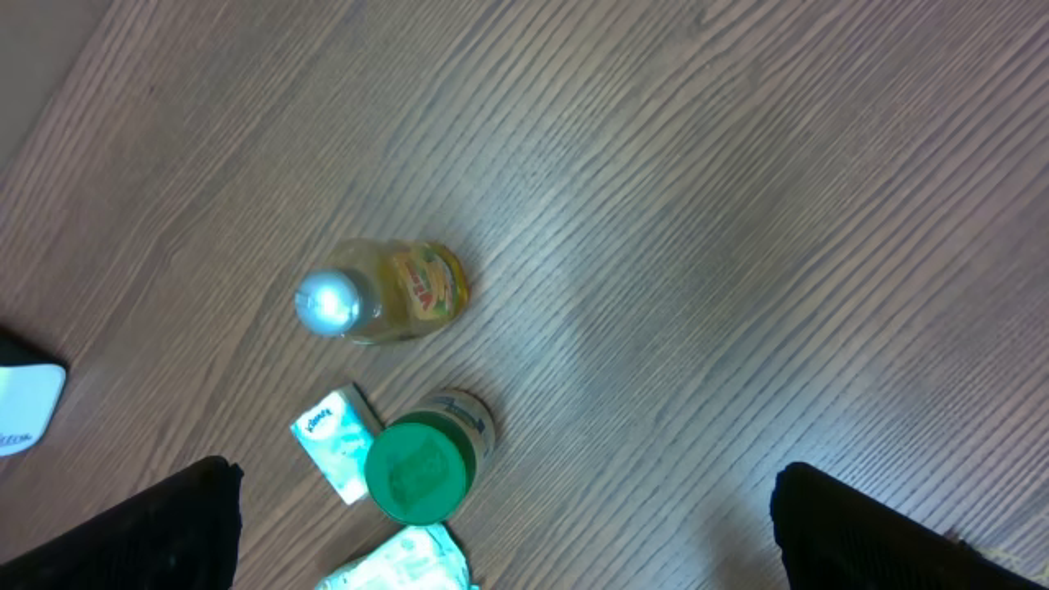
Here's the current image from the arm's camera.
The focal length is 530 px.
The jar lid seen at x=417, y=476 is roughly 0.06 meters across.
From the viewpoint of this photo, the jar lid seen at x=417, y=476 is 0.32 meters away.
